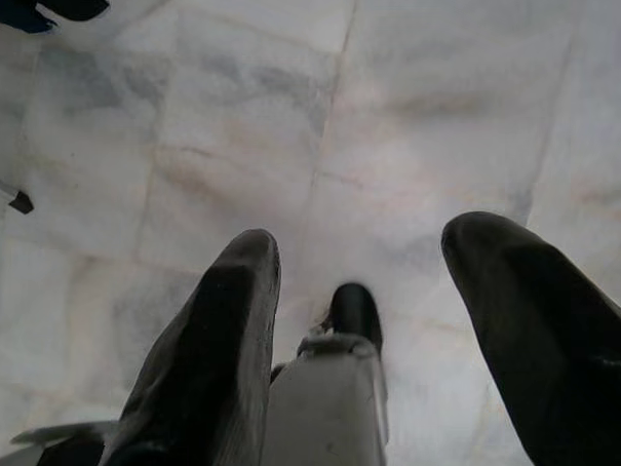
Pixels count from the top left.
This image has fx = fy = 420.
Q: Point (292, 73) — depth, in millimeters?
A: 669mm.
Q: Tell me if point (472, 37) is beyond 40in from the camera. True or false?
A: False.
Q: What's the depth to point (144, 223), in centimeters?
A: 70.8cm.
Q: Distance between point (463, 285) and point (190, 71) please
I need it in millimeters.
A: 709mm.
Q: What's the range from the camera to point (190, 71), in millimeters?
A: 697mm.
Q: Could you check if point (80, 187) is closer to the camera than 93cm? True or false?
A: True.
